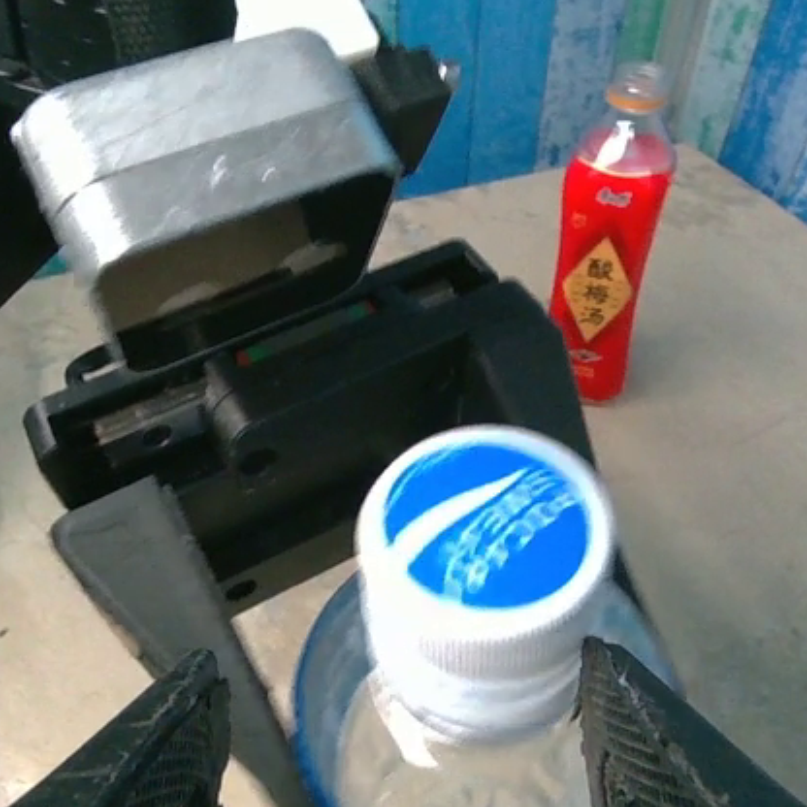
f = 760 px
**Question:** Suppose each object is pasted where the other one was. Is the cap at (484, 528) now to the right or left of the red bottle at (617, 177)?
[a] right
[b] left
**Answer:** [a]

**Question:** Seen from the camera, is the motion left or right when the hand shifts sideways from where the red bottle at (617, 177) is to where the cap at (484, 528) is?
[a] left
[b] right
**Answer:** [a]

**Question:** Which of the red bottle at (617, 177) or the cap at (484, 528) survives longer if the picture is cropped upward from its bottom?
[a] the cap
[b] the red bottle
**Answer:** [b]

**Question:** With y measured upward from the image's bottom edge, is the y of the red bottle at (617, 177) less than the y of the cap at (484, 528)?
[a] no
[b] yes
**Answer:** [a]

**Question:** Towing the red bottle at (617, 177) and the cap at (484, 528) away from the lens together, is the cap at (484, 528) the trailing one?
[a] yes
[b] no
**Answer:** [a]

**Question:** Raising the minimum range of a depth filter until one of the cap at (484, 528) or the red bottle at (617, 177) is dropped, which goes first?
[a] the cap
[b] the red bottle
**Answer:** [a]

